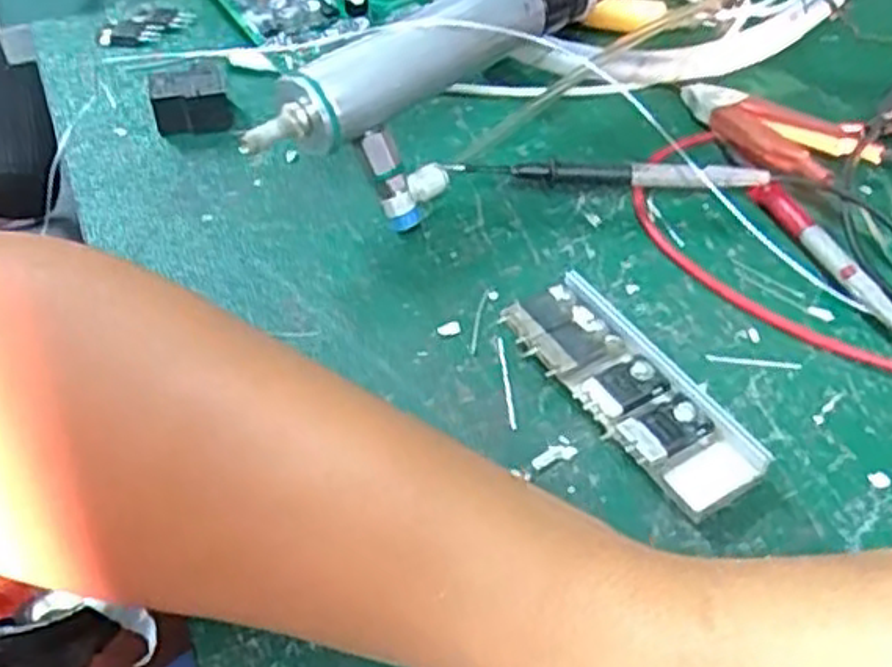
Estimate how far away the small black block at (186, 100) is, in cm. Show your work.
Endpoints: (149, 102), (232, 102)
Physical span ≈ 3.7 cm
Apparent span = 232 - 149 = 83 px
Focal length ≈ 940 px
Distance from the camera = focal length * physical span / apparent span = 940 * 3.7 / 83 = 41.9 cm
